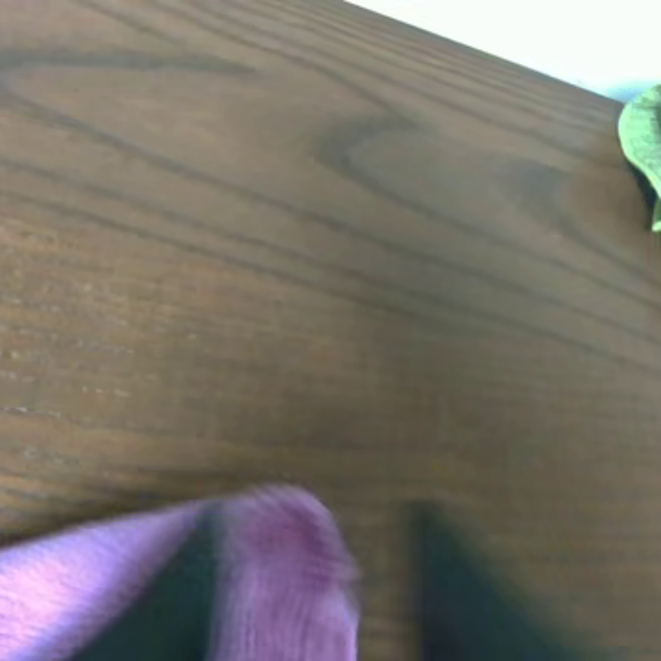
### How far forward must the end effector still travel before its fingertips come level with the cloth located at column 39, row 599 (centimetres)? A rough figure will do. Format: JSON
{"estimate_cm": 3}

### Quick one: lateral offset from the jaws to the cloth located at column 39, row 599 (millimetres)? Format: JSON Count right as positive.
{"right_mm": -64}

